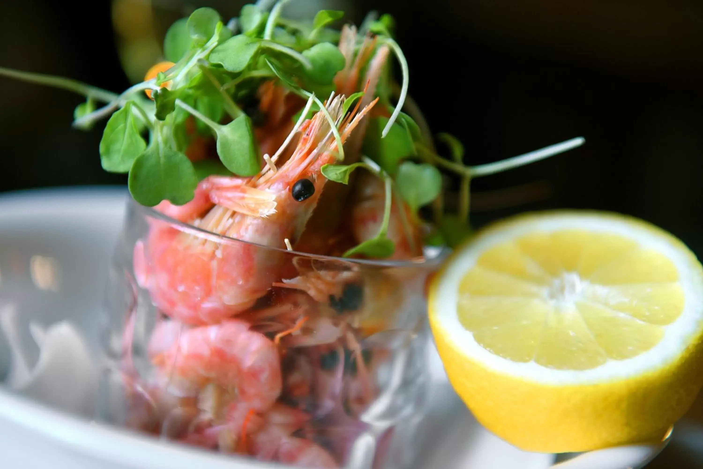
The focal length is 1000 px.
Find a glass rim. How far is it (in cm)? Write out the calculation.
Pixel: (230, 240)
Edge pixels: (129, 203), (439, 265)
Span in the image = sqrt((439 - 129)**2 + (265 - 203)**2) = 316 px
Real span ~ 7.0 cm
Depth = focal length * real span / span in the image = 1000 * 7.0 / 316 = 22.2 cm
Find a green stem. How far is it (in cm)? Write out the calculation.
Pixel: (526, 158)
Edge pixels: (471, 173), (585, 140)
Span in the image = sqrt((585 - 471)**2 + (173 - 140)**2) = 119 px
Real span ~ 2.8 cm
Depth = focal length * real span / span in the image = 1000 * 2.8 / 119 = 23.5 cm
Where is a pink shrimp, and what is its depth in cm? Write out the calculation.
Pixel: (243, 218)
Edge pixels: (165, 311), (372, 102)
Span in the image = sqrt((372 - 165)**2 + (311 - 102)**2) = 294 px
Real span ~ 6.4 cm
Depth = focal length * real span / span in the image = 1000 * 6.4 / 294 = 21.8 cm
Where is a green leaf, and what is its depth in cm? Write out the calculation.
Pixel: (121, 141)
Edge pixels: (114, 171), (129, 101)
Span in the image = sqrt((129 - 114)**2 + (171 - 101)**2) = 72 px
Real span ~ 1.6 cm
Depth = focal length * real span / span in the image = 1000 * 1.6 / 72 = 22.2 cm
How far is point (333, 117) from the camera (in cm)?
21.5
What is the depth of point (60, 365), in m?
0.26
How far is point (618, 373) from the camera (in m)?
0.20
